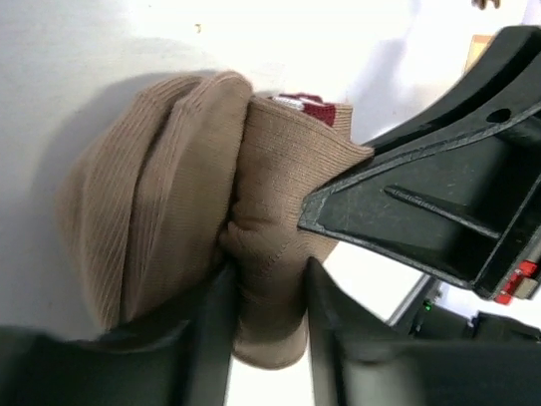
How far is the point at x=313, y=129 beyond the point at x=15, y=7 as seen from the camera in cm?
Approx. 4 cm
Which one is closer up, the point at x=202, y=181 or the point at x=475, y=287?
The point at x=202, y=181
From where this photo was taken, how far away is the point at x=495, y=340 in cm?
Approx. 43 cm
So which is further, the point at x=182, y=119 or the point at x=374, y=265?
The point at x=374, y=265
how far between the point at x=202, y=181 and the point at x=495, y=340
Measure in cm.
Approx. 45 cm
